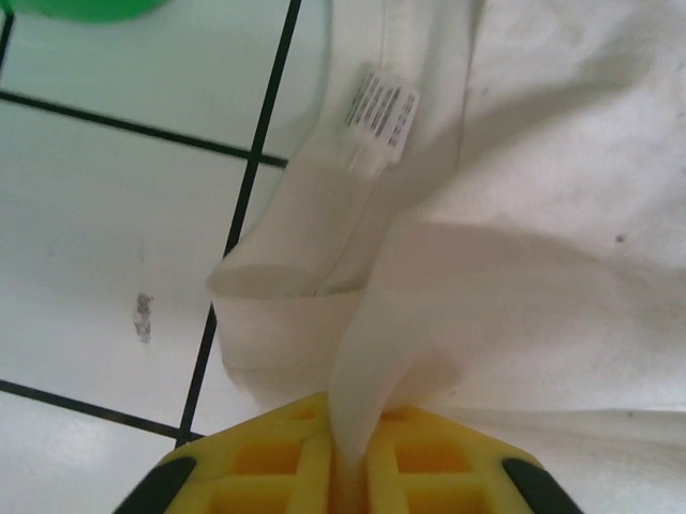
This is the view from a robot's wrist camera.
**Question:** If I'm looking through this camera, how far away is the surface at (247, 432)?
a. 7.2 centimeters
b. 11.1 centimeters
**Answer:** a. 7.2 centimeters

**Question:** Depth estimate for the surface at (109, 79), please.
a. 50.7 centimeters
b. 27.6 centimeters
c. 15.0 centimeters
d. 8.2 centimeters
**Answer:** c. 15.0 centimeters

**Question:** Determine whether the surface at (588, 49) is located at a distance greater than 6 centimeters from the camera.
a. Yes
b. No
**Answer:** a. Yes

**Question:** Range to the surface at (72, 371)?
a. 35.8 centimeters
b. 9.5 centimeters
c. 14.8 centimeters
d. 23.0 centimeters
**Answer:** c. 14.8 centimeters

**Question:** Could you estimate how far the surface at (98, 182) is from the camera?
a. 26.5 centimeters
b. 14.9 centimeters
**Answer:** b. 14.9 centimeters

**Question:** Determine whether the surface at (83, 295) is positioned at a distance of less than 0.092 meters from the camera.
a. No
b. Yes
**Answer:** a. No

